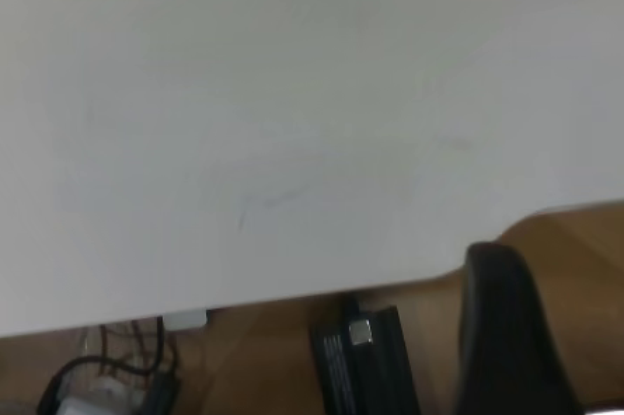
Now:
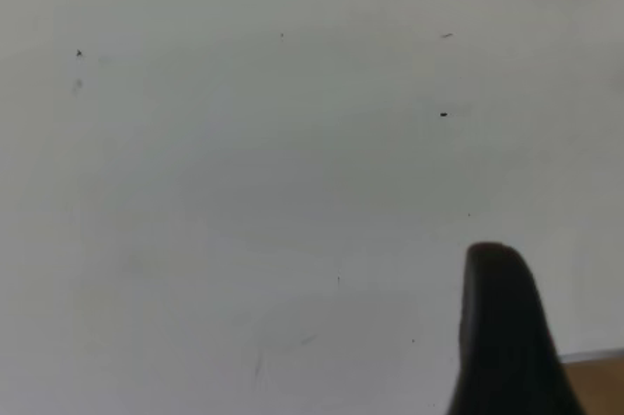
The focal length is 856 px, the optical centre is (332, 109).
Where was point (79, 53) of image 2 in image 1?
out of view
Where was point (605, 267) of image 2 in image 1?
[601, 115]
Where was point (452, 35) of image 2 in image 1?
out of view
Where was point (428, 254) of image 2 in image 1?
[415, 103]
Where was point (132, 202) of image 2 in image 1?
[95, 47]
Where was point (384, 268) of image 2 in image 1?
[369, 118]
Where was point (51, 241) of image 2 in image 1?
[9, 89]
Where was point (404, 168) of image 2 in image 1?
[392, 10]
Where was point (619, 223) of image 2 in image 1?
[619, 69]
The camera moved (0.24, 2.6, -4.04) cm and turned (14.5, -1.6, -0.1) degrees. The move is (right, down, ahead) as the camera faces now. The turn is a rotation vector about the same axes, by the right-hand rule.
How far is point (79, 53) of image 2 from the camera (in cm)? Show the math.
In image 1: out of view, so can't triangulate
Estimated depth ≈ 49.8 cm
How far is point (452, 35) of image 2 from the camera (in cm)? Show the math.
In image 1: out of view, so can't triangulate
Estimated depth ≈ 49.5 cm
